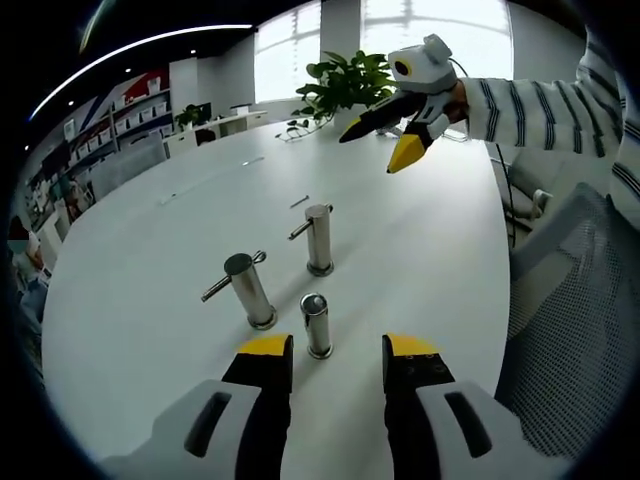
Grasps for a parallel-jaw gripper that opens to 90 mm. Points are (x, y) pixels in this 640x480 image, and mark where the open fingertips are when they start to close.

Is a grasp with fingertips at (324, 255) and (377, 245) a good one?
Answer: No

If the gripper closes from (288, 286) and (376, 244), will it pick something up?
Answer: No

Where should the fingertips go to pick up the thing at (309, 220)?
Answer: [[272, 266], [351, 227]]

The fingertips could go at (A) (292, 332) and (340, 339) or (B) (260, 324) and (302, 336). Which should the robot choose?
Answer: A

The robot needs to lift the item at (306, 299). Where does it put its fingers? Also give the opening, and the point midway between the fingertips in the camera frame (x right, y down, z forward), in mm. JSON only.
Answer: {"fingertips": [[270, 325], [366, 336]], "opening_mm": 60, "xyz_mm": [-10, 54, 120]}

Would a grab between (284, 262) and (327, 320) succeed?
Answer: No

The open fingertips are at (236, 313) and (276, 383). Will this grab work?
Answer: No

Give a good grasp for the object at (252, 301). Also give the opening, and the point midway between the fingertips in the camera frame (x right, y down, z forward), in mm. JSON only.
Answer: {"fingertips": [[201, 325], [282, 270]], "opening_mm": 74, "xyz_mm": [-64, 38, 137]}

